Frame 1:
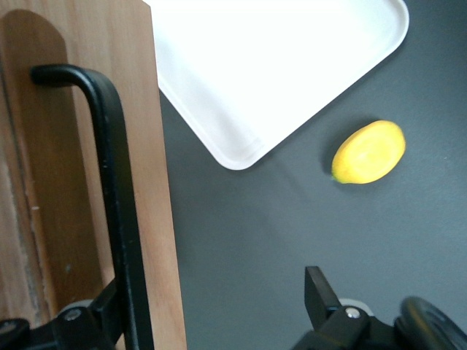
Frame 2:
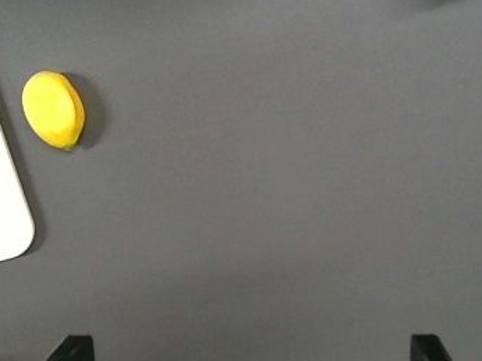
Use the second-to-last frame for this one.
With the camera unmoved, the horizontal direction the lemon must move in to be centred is left.
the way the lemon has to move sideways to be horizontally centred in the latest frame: right.
